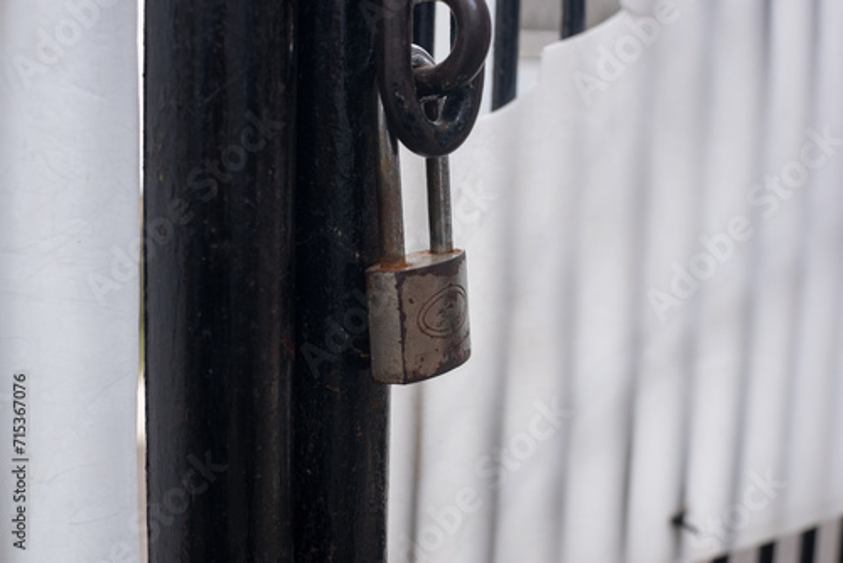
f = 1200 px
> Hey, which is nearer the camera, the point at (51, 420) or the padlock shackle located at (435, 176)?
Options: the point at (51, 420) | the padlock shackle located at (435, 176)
the padlock shackle located at (435, 176)
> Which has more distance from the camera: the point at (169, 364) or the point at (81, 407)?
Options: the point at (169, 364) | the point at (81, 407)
the point at (81, 407)
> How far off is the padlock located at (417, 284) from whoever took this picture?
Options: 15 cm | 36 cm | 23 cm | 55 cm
36 cm
